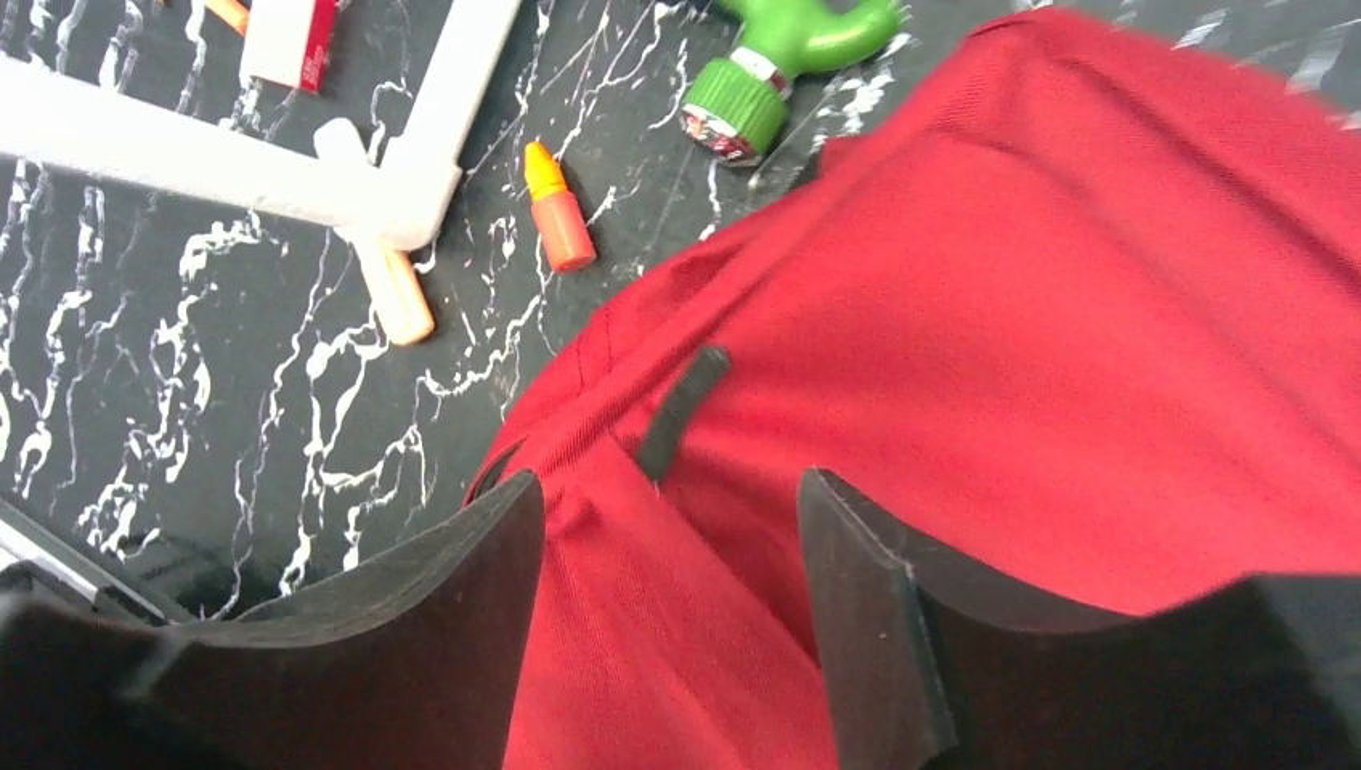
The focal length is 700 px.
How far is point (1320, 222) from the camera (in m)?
0.176
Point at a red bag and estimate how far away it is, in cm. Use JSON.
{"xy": [1032, 320], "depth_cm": 19.3}
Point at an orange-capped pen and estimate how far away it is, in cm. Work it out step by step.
Position in the image: (568, 247)
Opposite edges: (532, 144), (576, 268)
Apparent size = √((576 - 532)² + (268 - 144)²) = 132 px
Real size ≈ 6.0 cm
Depth = focal length · real size / apparent size = 700 · 6.0 / 132 = 31.8 cm
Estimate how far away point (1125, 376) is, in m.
0.183
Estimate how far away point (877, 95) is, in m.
0.279
